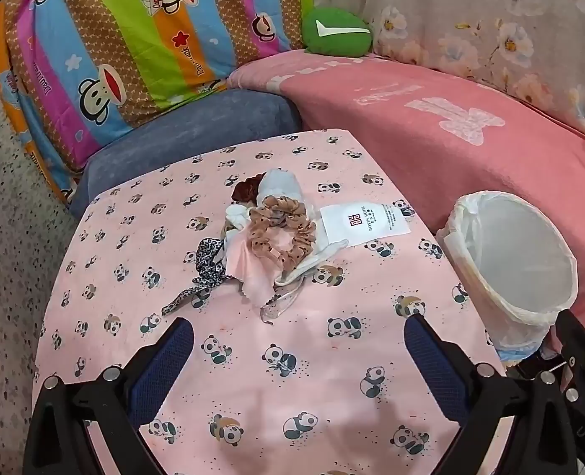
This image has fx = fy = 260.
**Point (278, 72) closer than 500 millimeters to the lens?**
No.

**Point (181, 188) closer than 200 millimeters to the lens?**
No.

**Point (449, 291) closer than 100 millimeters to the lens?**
No.

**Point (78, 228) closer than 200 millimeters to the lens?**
No.

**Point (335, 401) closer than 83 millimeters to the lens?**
No.

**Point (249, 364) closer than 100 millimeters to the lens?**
No.

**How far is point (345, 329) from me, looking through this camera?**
Roughly 246 millimeters.

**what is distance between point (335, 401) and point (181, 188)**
Roughly 430 millimeters.

